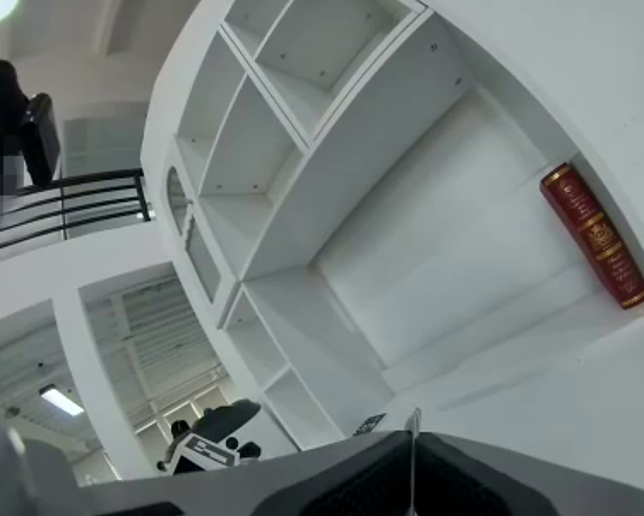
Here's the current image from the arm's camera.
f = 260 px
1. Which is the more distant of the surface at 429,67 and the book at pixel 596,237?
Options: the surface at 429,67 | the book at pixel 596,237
the surface at 429,67
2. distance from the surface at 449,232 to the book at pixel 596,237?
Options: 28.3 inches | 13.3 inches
13.3 inches
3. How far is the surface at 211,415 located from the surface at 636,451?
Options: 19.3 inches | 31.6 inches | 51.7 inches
51.7 inches
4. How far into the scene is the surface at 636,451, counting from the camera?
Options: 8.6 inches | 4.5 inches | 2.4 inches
2.4 inches
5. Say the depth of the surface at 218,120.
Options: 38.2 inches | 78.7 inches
38.2 inches
